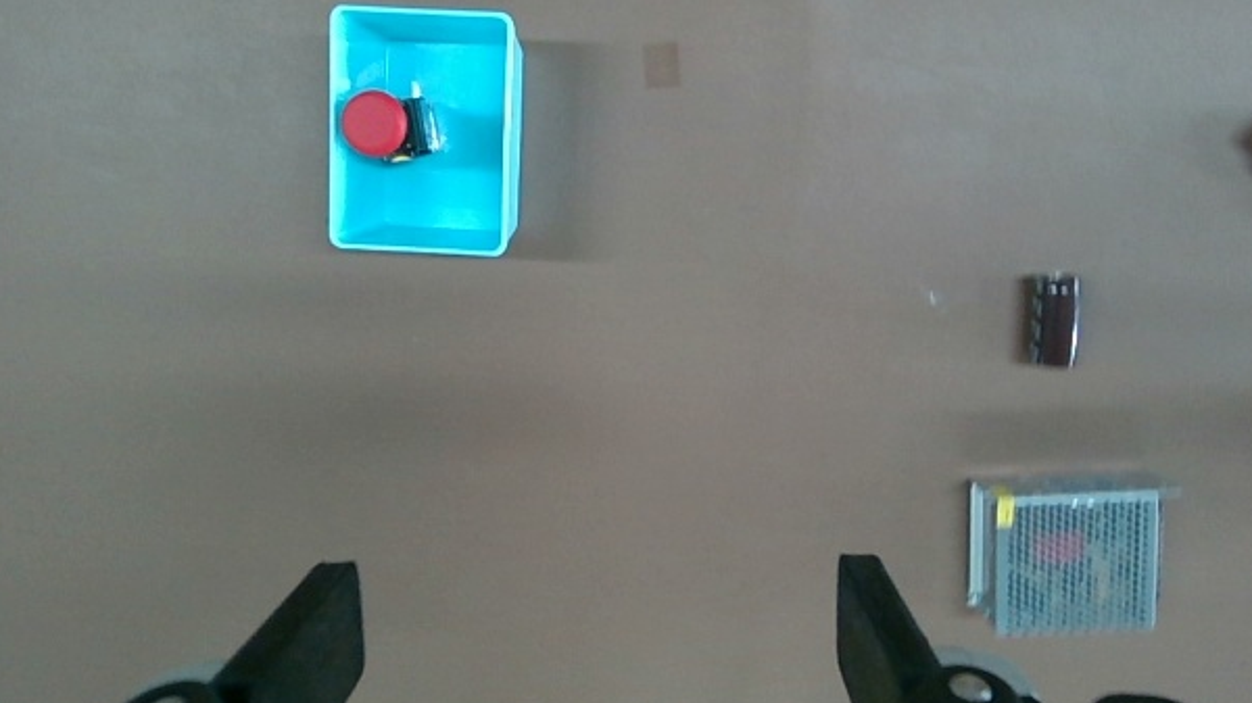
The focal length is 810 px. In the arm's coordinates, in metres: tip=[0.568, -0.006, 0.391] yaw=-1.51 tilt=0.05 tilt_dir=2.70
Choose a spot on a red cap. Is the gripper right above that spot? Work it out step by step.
Red cap: pixel (372, 115)
Where the gripper would land: (656, 283)
Offset right in the image: about -0.161 m
Offset up in the image: about 0.113 m
Image right, in the arm's axes = (cos(yaw), sin(yaw)) = (cos(-1.51), sin(-1.51)) = (0.061, -0.998)
Image up, in the arm's axes = (-sin(yaw), cos(yaw)) = (0.998, 0.061)
Move = offset right * image right + offset up * image up = -0.161 * (0.061, -0.998) + 0.113 * (0.998, 0.061) = (0.103, 0.168) m
Target = tip + move = (0.568, -0.006) + (0.103, 0.168) = (0.671, 0.162) m
Distance to move = sqrt(0.103^2 + 0.168^2) = 0.197 m
Lined up (within 0.02 m)? 0.197 >= 0.02, so no
